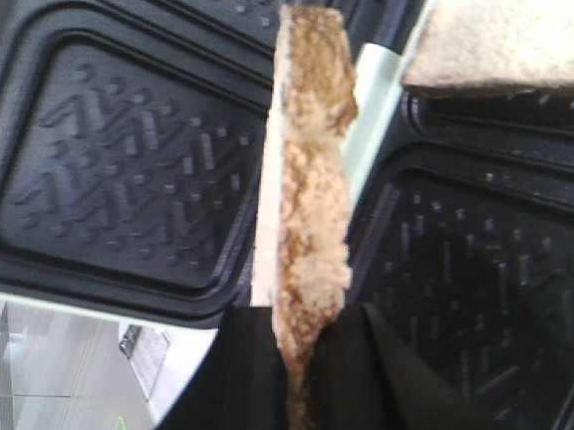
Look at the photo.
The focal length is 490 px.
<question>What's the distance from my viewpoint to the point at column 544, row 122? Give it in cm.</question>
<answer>~14.9 cm</answer>
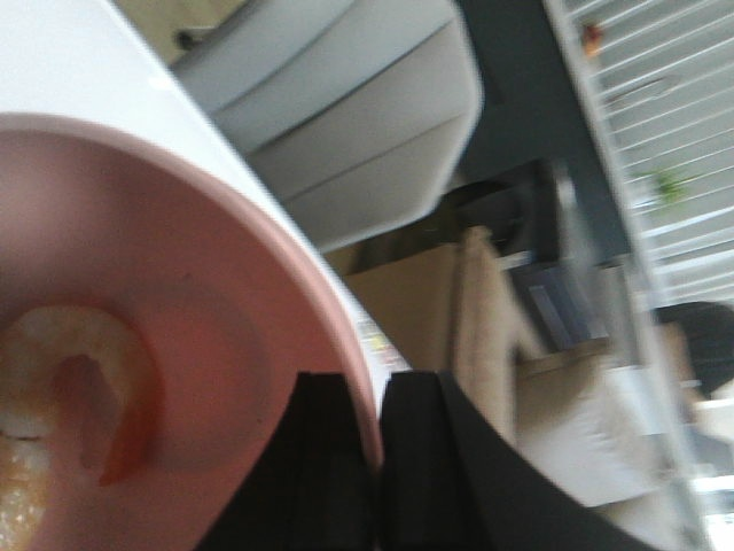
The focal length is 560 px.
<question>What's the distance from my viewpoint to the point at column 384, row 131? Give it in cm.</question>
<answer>~100.1 cm</answer>
